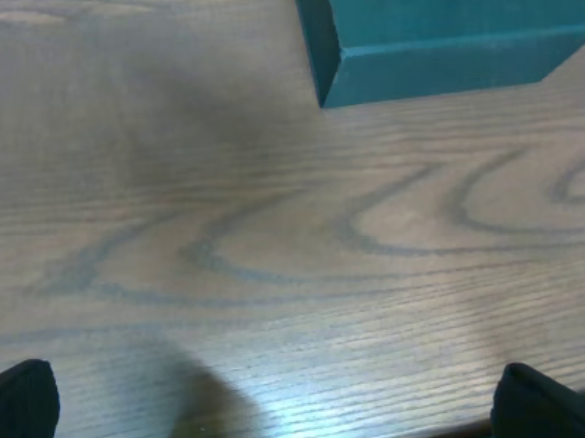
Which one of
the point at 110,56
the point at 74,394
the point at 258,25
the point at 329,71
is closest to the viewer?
the point at 74,394

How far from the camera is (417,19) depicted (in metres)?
0.333

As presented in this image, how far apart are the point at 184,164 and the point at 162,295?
10.2 cm

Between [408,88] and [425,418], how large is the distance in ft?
0.837

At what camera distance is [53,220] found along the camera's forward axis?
1.136 ft

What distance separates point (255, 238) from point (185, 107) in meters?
0.121

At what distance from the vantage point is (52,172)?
1.164ft

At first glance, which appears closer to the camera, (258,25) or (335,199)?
(335,199)

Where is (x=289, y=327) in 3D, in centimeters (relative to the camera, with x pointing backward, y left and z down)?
(-35.2, 0.3, 8.0)

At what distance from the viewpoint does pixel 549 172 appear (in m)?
0.414

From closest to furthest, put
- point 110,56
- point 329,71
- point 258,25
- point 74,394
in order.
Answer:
point 74,394, point 329,71, point 110,56, point 258,25

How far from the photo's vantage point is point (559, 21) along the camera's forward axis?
1.145ft

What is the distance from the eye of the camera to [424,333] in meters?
0.366

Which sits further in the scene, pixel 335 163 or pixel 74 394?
pixel 335 163

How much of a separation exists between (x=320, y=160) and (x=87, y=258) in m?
0.194

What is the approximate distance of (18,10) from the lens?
1.257 feet

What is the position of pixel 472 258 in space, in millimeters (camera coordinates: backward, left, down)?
(-386, -143, 32)

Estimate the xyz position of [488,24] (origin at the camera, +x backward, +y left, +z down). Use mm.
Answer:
(-340, -138, -138)

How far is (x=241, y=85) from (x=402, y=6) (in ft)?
0.455

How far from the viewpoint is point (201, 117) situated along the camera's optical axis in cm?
38.2

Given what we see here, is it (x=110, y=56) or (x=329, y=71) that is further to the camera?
(x=110, y=56)

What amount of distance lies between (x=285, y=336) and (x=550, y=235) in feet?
0.771

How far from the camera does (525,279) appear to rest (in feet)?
1.272
